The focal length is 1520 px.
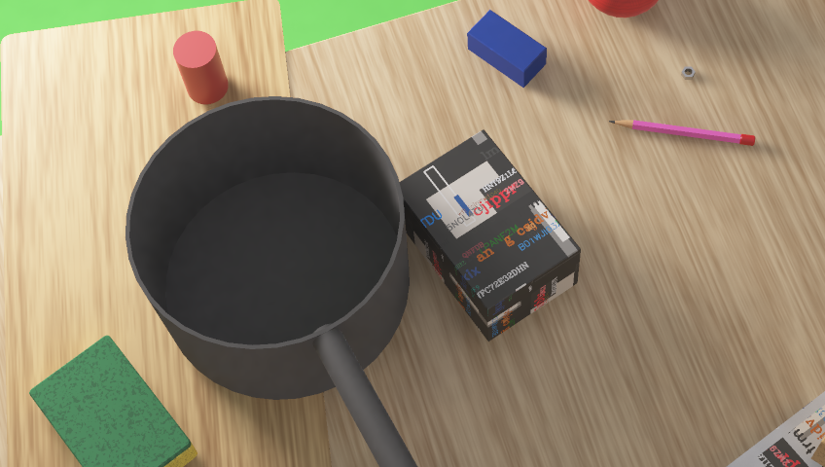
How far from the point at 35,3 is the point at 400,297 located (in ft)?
4.691

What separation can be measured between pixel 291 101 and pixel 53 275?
0.246 m

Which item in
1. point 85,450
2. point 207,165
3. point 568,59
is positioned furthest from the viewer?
point 568,59

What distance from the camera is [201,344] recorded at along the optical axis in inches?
41.80

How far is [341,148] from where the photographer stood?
3.811 ft

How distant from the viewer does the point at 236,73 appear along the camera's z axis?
1271 mm

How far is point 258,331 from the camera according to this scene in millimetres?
1166

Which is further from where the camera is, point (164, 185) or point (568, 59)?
point (568, 59)

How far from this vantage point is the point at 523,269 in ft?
3.645

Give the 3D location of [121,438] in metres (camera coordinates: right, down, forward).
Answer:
(-0.212, 0.149, 1.107)

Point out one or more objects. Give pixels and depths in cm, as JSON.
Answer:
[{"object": "pencil", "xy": [688, 131], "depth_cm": 121.6}, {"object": "box", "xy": [488, 234], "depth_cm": 112.4}]

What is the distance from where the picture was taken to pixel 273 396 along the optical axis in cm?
113.8

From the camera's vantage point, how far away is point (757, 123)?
1225 millimetres

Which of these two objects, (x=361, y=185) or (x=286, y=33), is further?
(x=286, y=33)

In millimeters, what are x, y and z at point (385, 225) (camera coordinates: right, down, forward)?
(-21, -7, 1199)

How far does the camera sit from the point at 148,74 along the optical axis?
1.276 meters

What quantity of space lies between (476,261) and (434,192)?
6.5 centimetres

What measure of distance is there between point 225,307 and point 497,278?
8.62 inches
